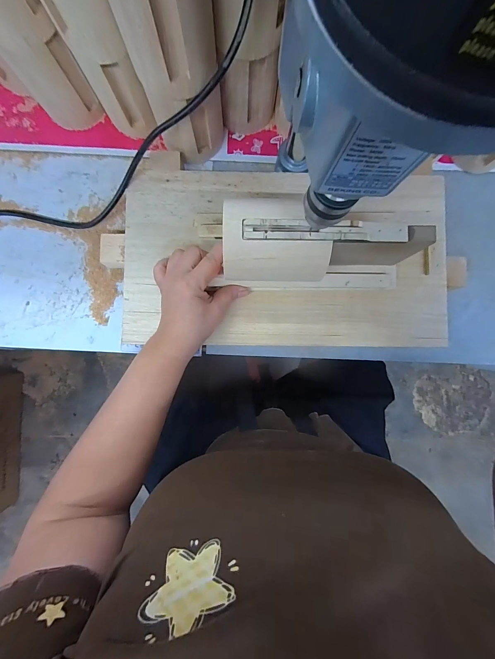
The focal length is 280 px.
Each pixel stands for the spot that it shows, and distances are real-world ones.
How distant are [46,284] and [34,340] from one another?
0.239 ft

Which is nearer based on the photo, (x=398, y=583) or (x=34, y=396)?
(x=398, y=583)

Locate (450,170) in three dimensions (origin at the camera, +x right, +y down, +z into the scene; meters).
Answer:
(0.274, -0.215, 0.373)

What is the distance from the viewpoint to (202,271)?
0.274 m

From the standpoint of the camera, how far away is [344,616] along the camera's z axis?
5.07 inches

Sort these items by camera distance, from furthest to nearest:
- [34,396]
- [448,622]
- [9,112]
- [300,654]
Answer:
[34,396] > [9,112] > [448,622] > [300,654]

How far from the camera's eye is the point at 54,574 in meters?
0.188

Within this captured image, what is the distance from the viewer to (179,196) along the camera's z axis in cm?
33.6

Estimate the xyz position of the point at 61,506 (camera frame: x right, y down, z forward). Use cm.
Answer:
(-15.6, 14.9, 23.2)

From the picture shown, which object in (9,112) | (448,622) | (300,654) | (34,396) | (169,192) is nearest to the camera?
(300,654)

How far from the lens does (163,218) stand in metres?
0.333

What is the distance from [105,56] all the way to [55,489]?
1.334 feet

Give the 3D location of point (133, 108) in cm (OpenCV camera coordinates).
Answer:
(-13.7, -26.4, 33.1)

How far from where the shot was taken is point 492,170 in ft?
1.224

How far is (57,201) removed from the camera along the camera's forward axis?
14.41 inches

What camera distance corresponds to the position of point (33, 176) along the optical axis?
14.51 inches

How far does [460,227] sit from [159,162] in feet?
1.329

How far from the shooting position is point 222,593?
0.146 metres

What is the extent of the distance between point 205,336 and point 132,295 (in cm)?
11.0

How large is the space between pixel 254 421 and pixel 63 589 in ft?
0.761

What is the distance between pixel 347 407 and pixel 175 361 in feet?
0.995

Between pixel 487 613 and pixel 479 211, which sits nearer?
pixel 487 613

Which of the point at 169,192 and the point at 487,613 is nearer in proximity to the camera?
the point at 487,613
